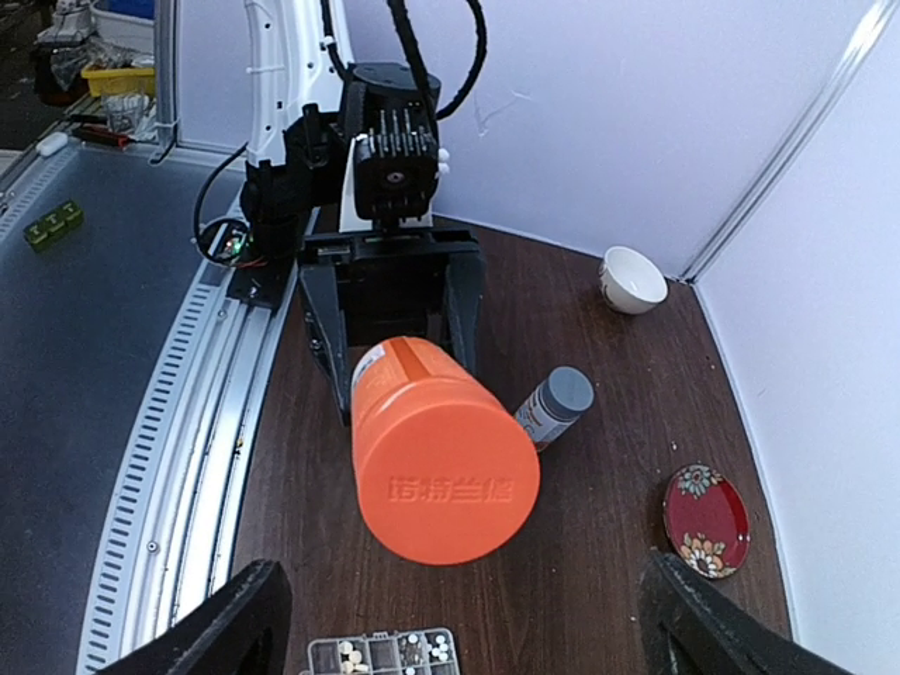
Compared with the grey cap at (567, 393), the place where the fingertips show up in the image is lower.
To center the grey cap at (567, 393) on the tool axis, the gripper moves 10.5 cm to the right and 14.9 cm down.
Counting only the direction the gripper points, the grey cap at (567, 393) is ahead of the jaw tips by 33.3 cm.
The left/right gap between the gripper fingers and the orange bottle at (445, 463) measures 0.5 cm to the left.
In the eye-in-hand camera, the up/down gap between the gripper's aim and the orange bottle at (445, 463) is 0.7 cm up.
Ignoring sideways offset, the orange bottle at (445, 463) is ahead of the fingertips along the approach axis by 3.6 cm.
